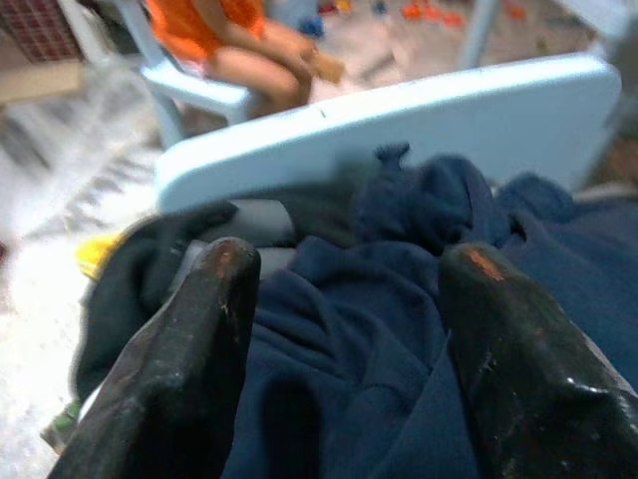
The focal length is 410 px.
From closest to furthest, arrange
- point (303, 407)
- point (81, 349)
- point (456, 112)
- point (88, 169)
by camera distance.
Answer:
point (303, 407)
point (81, 349)
point (456, 112)
point (88, 169)

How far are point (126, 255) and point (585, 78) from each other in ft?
1.055

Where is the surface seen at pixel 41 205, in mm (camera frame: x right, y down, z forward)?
(-702, -89, 1012)

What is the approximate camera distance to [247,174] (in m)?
0.250

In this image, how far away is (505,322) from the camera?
0.070m

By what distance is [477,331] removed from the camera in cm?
8.0

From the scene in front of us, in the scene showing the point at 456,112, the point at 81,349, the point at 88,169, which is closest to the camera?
the point at 81,349

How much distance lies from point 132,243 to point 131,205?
87.0cm

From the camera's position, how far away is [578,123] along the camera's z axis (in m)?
0.311

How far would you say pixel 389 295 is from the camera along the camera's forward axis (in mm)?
153

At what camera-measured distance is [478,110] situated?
0.892ft

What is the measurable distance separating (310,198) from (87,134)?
116.9 centimetres

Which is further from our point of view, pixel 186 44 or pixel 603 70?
pixel 186 44

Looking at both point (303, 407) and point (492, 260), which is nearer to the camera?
point (492, 260)

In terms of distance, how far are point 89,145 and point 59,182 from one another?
14.5 cm

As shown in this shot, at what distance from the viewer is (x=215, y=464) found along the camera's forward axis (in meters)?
0.069

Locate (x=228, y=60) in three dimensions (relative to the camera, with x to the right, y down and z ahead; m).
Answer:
(-0.197, -0.383, 0.861)

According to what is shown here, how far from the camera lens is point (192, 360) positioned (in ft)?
0.197

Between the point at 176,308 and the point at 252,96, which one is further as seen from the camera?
the point at 252,96

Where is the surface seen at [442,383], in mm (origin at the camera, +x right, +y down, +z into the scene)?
(29, 35, 99)

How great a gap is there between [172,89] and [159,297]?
32.45 inches

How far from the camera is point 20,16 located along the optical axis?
1.249 meters

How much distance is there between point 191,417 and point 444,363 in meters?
0.063
